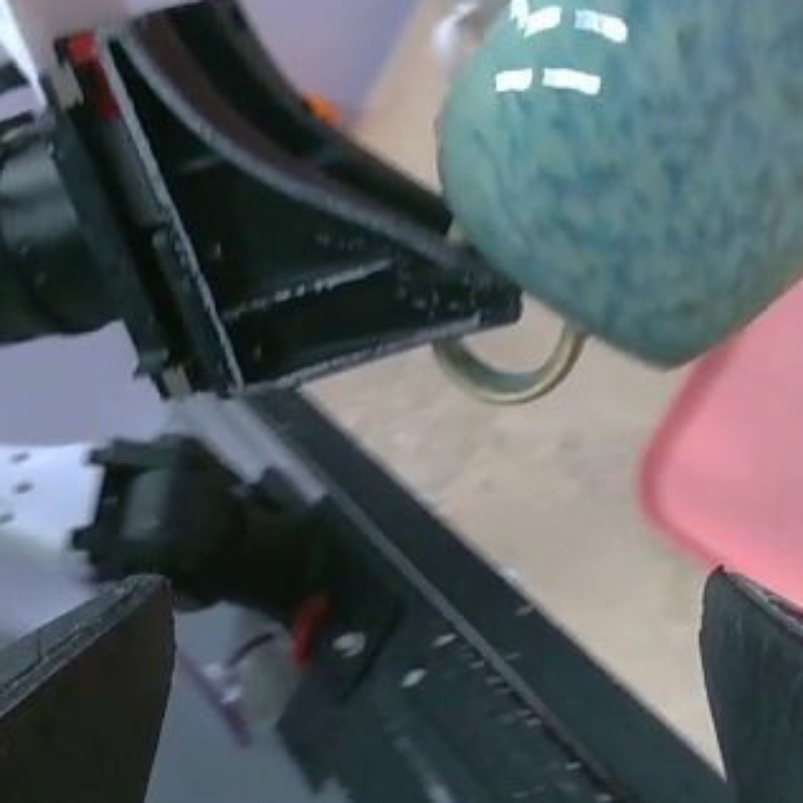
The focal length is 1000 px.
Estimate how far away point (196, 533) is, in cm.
53.4
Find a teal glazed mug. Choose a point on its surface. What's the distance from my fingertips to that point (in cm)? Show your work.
Where the fingertips would meet: at (433, 589), depth ≈ 14.9 cm
Teal glazed mug: at (690, 100), depth ≈ 19.8 cm
Forward = object depth - fingertip depth = 19.8 - 14.9 = 4.9 cm
Right of the fingertips ≈ 5.1 cm
Down from the fingertips ≈ -9.2 cm
Distance = √(forward² + right² + down²) = √(4.9² + 5.1² + (-9.2)²) = 11.6 cm
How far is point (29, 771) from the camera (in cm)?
9.6
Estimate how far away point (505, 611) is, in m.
0.502
